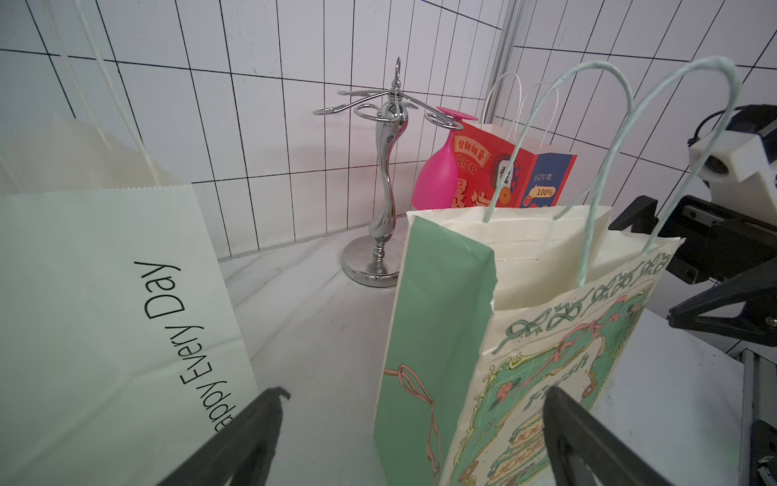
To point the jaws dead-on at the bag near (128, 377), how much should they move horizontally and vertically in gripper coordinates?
Left 17.2cm, then down 5.8cm
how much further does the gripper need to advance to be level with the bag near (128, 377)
5.5cm
